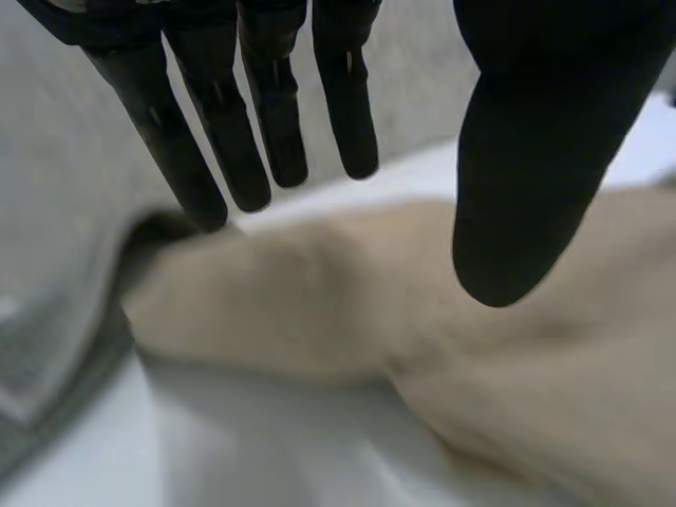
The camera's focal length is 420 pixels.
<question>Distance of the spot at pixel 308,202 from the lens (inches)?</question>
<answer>23.1 inches from the camera.</answer>
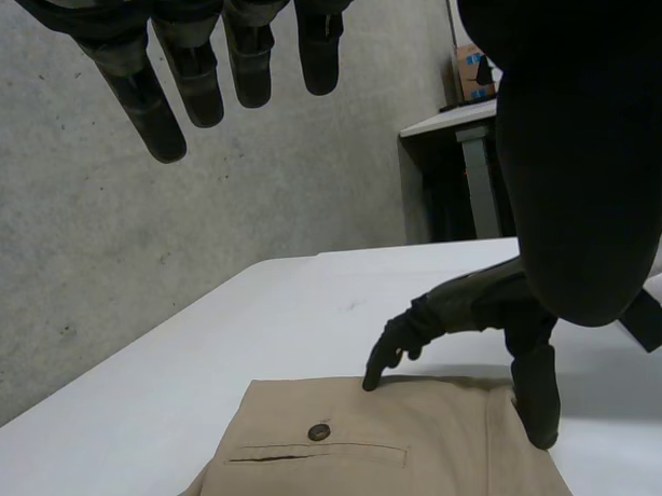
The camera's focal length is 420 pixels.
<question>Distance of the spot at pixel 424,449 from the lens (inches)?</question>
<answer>12.2 inches from the camera.</answer>
